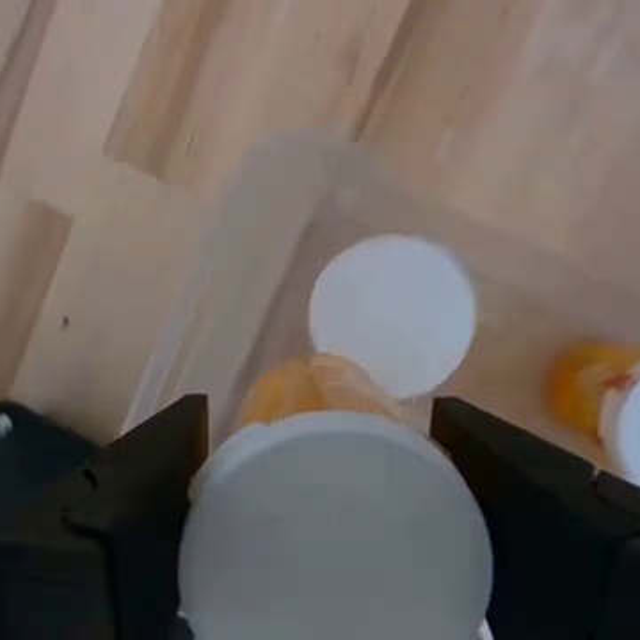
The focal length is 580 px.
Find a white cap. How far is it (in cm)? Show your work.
Pixel: (335, 550)
Endpoints: (185, 526), (484, 526)
Size in the image = 484 - 185 = 299 px
Real size ≈ 4.0 cm
Depth = focal length × real size / size in the image = 580 × 4.0 / 299 = 7.8 cm
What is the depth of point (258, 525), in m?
0.078
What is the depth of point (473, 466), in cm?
8.6
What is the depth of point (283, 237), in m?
0.232
